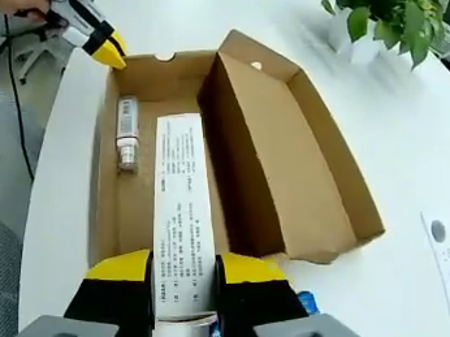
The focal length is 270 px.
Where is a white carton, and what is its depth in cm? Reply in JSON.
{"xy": [184, 214], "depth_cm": 11.8}
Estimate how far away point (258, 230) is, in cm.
25.3
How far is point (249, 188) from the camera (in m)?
0.28
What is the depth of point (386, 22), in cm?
40.2
